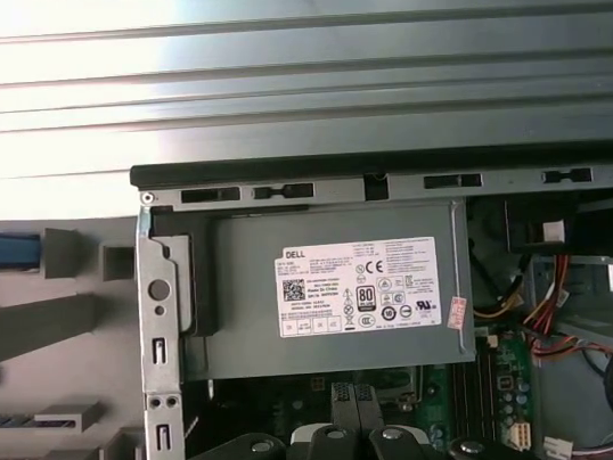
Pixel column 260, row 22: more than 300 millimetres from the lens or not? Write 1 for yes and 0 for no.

1

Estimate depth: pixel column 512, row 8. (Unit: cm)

38.2 centimetres

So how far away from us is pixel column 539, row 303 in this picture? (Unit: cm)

33.9 centimetres

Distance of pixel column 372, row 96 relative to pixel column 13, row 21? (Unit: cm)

31.0 centimetres

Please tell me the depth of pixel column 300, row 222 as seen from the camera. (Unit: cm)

21.6 centimetres

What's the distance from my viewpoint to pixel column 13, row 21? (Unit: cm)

38.7 centimetres

